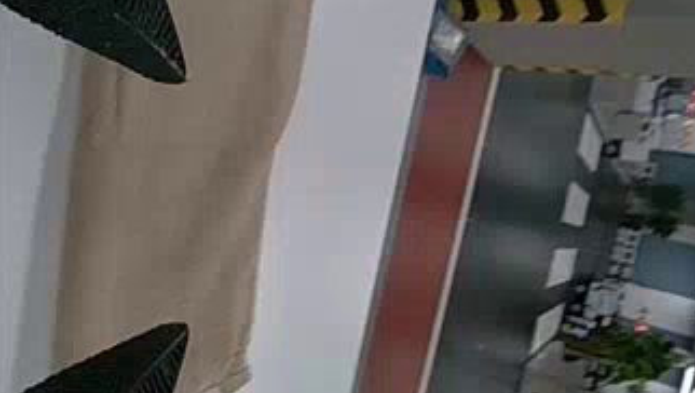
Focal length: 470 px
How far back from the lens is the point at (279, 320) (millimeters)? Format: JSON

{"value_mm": 461}

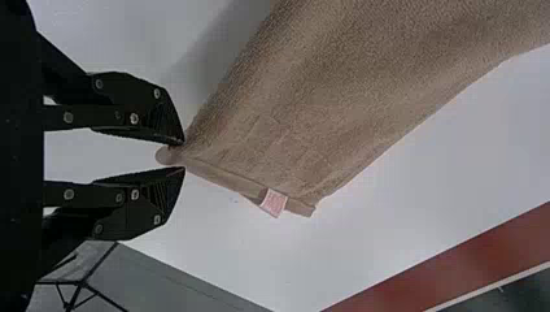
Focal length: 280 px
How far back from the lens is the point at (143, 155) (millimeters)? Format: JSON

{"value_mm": 245}

